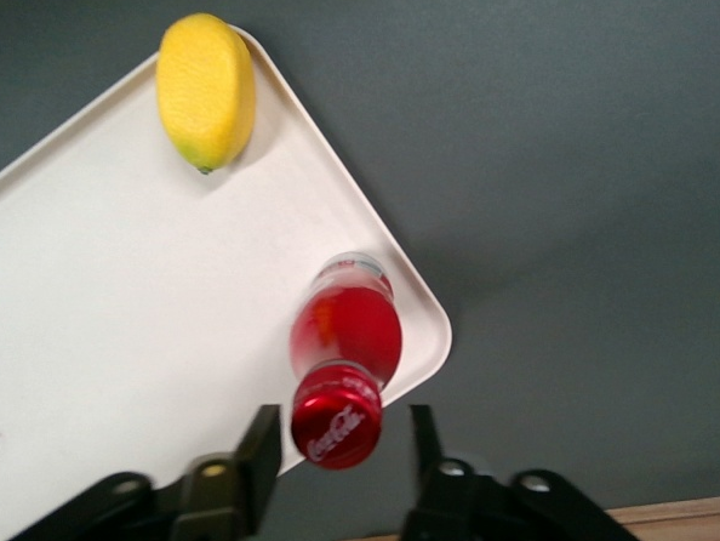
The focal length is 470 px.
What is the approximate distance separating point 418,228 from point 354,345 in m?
0.148

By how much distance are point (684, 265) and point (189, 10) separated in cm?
36.3

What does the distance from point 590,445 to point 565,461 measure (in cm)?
2.2

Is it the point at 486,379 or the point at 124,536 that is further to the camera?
the point at 486,379

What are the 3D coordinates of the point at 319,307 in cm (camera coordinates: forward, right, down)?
(20.0, -1.7, 1.6)

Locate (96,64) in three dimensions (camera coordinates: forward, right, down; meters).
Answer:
(0.291, -0.164, -0.128)

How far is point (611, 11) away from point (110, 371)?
40.5cm

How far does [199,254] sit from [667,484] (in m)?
0.375

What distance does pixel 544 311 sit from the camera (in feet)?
1.042

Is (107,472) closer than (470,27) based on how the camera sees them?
No

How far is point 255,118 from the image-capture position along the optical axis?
296 millimetres

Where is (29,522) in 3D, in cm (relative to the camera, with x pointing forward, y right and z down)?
(34.4, -24.2, 18.4)

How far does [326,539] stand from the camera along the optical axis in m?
0.345

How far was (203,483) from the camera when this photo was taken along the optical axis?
0.104 m

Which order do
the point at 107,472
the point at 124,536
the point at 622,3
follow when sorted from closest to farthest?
1. the point at 124,536
2. the point at 622,3
3. the point at 107,472

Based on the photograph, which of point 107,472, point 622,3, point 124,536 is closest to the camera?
point 124,536

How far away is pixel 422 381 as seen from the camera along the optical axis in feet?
1.042

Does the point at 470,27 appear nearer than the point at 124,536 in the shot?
No

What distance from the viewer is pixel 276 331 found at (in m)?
0.319

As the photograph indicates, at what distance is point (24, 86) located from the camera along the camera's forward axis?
0.293m

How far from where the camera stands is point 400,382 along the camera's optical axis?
12.72 inches

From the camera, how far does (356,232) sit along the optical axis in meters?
0.308

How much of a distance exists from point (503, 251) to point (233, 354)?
7.72 inches
